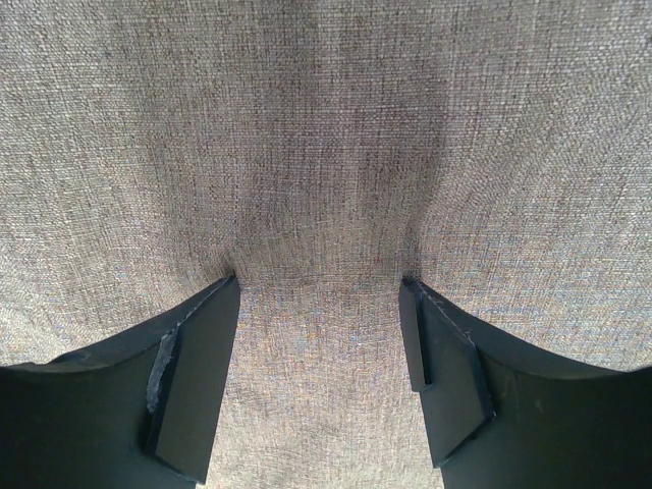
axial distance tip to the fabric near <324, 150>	2 cm
